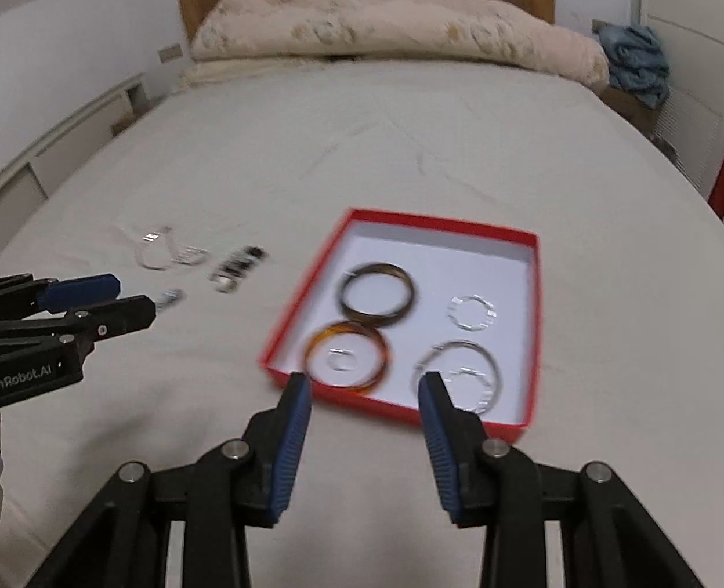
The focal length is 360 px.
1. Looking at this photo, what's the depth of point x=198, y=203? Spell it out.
twenty inches
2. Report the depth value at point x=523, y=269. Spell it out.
thirteen inches
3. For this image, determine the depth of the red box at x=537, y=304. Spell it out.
eleven inches
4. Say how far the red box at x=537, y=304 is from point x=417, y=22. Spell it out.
forty-five inches
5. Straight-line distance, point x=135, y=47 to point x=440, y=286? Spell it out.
ninety-one inches
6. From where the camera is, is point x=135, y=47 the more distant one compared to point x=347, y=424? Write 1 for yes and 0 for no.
1
